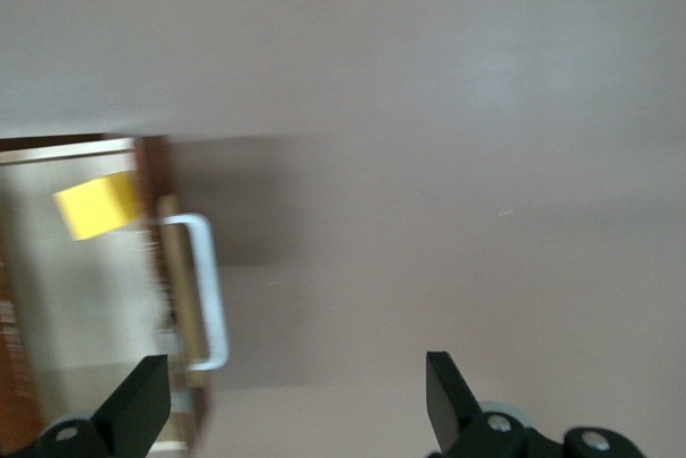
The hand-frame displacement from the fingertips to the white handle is 11.1 centimeters left, 0.2 centimeters up and 26.8 centimeters forward.
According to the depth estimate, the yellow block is 38.9 centimeters from the camera.
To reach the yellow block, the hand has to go left.
